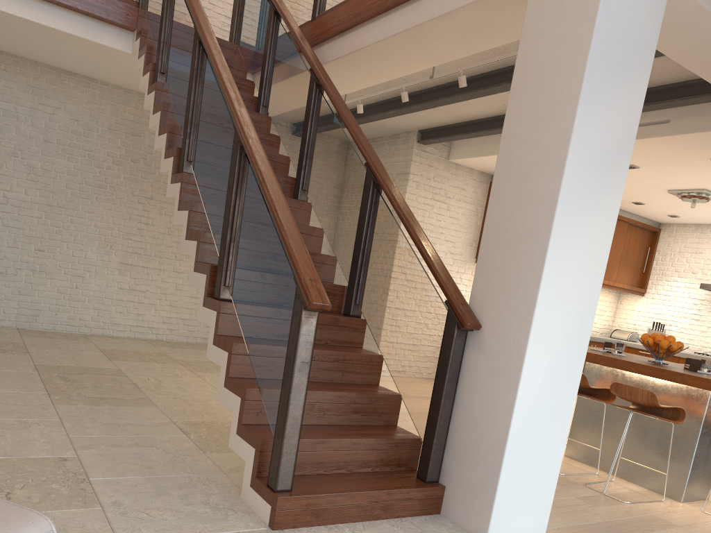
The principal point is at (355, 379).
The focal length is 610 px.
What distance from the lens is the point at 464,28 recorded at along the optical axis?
392 centimetres

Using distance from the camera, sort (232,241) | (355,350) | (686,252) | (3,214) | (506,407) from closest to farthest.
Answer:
(506,407)
(232,241)
(355,350)
(3,214)
(686,252)

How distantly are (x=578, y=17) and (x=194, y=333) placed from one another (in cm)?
621

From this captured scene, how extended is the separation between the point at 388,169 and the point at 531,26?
4.93 m

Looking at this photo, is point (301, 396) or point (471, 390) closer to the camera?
point (301, 396)

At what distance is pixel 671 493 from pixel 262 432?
10.1 ft

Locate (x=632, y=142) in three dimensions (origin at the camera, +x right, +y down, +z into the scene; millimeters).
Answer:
(1331, -1136, 2905)

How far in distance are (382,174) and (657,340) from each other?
2442 mm

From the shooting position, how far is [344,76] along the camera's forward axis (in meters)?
5.25

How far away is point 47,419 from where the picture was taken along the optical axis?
3.77 meters

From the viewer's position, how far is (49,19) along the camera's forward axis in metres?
5.22

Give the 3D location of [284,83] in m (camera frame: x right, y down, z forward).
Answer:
(-0.59, -2.46, 5.03)

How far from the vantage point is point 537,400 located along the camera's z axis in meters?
2.96

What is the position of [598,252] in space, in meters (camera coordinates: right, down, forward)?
(1.18, -0.62, 2.95)

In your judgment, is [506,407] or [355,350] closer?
[506,407]

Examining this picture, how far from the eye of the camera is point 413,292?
11.4ft

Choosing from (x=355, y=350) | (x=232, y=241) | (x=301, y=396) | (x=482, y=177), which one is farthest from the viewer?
(x=482, y=177)

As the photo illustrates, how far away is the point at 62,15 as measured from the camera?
17.3 feet

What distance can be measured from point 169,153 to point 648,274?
7945 mm

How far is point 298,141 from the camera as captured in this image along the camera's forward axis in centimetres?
477

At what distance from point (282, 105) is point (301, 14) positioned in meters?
1.12

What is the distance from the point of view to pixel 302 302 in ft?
8.58

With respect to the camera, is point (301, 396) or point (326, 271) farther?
point (326, 271)
